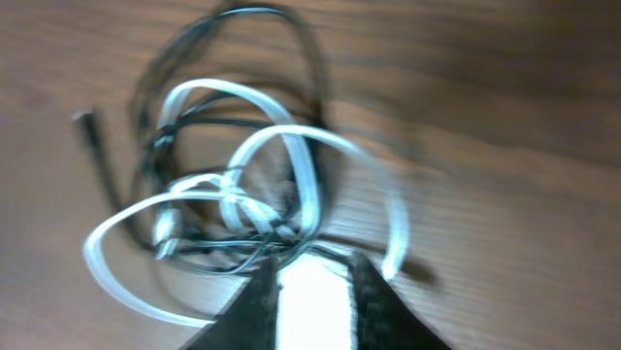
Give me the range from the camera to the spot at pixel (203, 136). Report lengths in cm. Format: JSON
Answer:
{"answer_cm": 19.3}
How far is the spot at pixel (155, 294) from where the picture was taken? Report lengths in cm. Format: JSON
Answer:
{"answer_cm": 21.6}
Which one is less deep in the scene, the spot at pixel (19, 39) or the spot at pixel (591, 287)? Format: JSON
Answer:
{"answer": "spot at pixel (591, 287)"}
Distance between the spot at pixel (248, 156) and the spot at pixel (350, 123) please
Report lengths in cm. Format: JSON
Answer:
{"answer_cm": 6.2}
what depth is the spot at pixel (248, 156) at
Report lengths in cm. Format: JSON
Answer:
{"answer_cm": 18.7}
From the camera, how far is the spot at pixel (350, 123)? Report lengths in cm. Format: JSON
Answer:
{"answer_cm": 17.0}
